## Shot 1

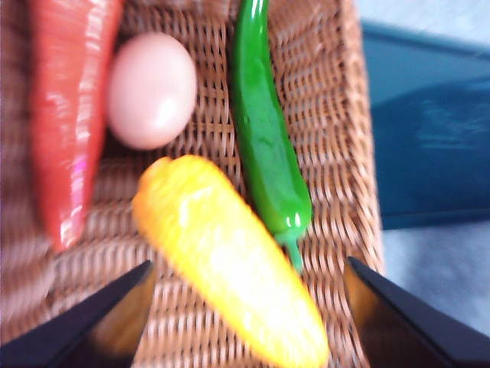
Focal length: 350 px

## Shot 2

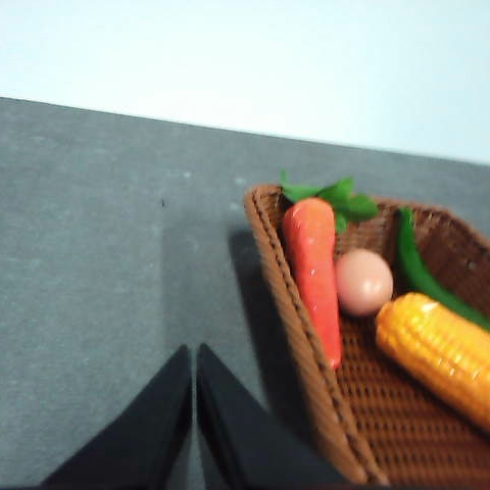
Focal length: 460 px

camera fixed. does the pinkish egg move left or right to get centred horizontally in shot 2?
left
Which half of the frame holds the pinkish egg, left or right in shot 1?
left
